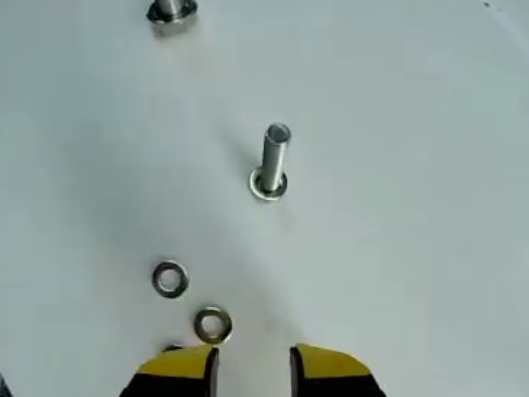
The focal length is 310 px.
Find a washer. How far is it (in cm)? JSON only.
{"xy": [212, 312], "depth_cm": 15.0}
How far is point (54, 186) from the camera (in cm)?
16.8
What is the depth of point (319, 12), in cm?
20.0
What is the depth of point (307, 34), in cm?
19.3
